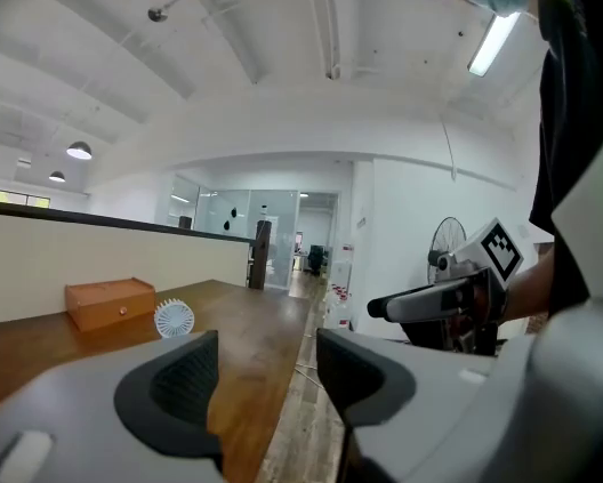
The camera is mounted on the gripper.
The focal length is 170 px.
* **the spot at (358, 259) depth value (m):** 2.4
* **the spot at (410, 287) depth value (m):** 1.7
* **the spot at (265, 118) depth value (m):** 2.2
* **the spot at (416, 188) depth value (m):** 1.8
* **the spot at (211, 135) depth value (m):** 2.3
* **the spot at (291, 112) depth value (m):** 2.1
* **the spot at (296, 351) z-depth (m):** 0.4
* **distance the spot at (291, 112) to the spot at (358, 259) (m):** 2.3
